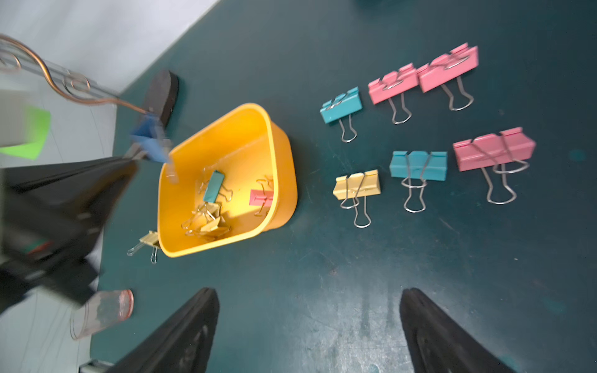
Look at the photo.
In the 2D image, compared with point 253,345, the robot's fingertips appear higher.
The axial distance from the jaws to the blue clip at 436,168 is 126 mm.
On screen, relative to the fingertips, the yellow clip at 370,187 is higher.
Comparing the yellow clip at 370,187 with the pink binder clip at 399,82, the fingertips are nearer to the yellow clip.
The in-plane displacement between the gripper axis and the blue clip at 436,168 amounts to 127 mm right and 8 mm up.
